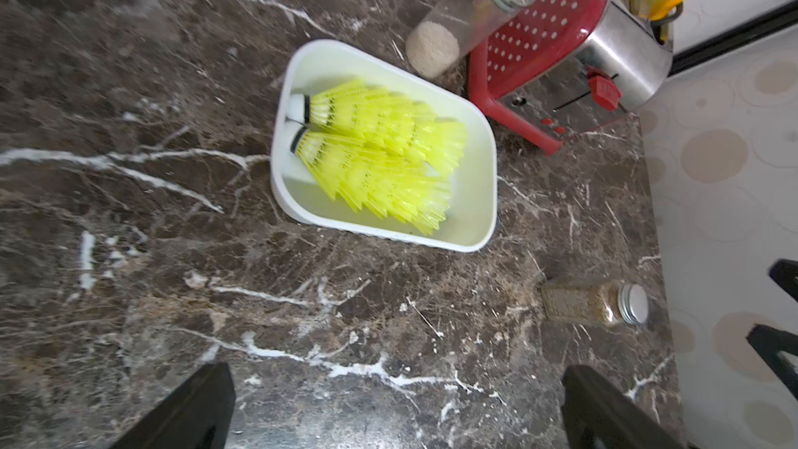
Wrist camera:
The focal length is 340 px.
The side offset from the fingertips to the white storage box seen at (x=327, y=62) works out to 6.5 cm to the left.
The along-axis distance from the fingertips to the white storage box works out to 28.0 cm.
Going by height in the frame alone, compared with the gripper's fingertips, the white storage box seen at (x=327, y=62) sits higher.
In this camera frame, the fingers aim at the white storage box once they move up.
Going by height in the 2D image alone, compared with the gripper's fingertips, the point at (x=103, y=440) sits lower.
